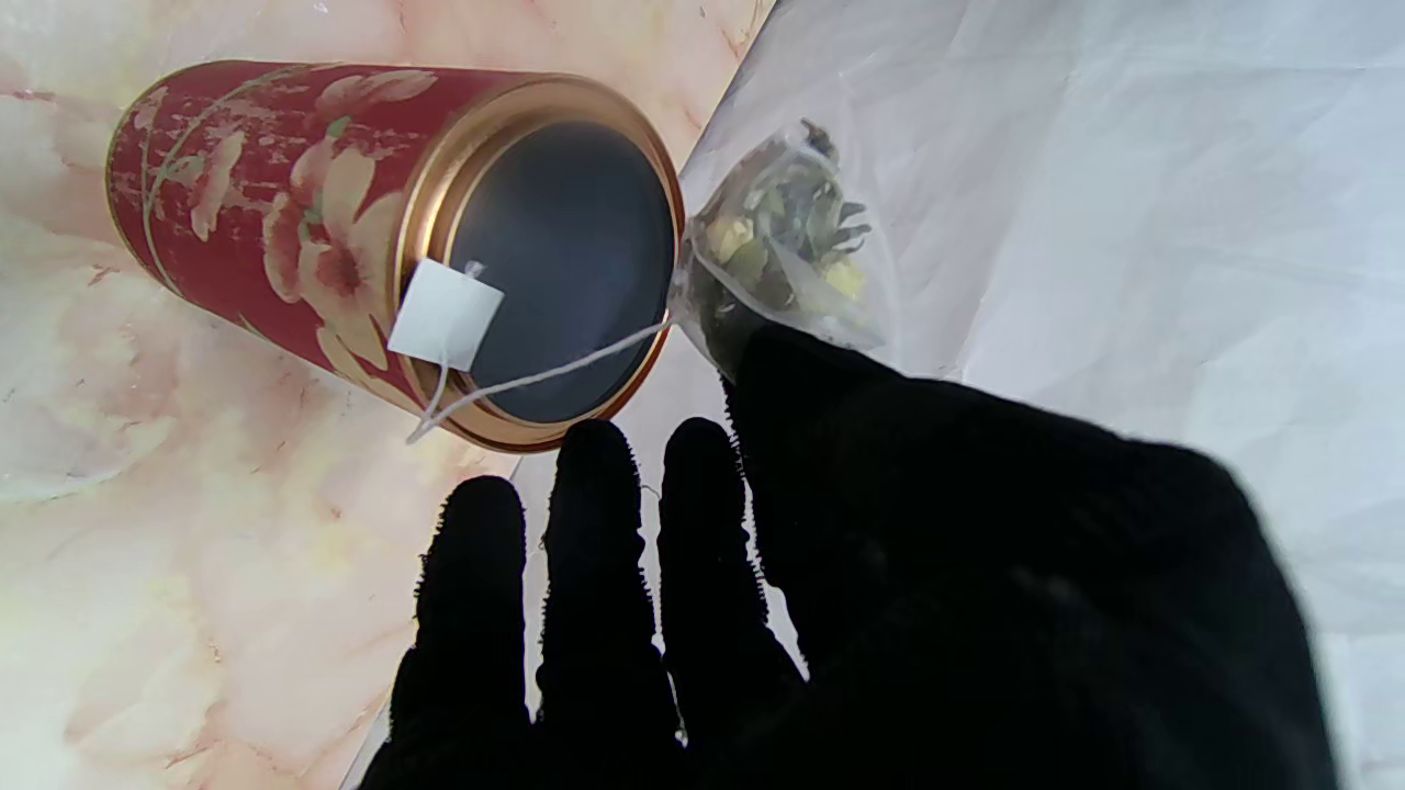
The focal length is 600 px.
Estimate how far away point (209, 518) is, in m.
0.259
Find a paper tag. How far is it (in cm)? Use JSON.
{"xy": [451, 303], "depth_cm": 13.0}
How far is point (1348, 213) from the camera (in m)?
0.272
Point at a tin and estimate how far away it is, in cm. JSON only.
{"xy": [304, 173], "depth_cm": 13.9}
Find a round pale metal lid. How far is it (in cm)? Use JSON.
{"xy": [568, 217], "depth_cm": 15.3}
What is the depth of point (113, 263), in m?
0.211
